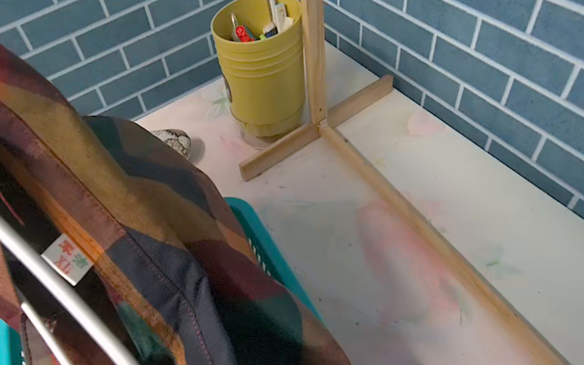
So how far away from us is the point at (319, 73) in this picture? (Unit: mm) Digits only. 580
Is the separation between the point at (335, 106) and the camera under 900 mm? yep
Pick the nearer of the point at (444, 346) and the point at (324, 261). point at (444, 346)
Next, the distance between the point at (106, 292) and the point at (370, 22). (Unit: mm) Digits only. 641
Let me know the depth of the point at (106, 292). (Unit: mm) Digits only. 155
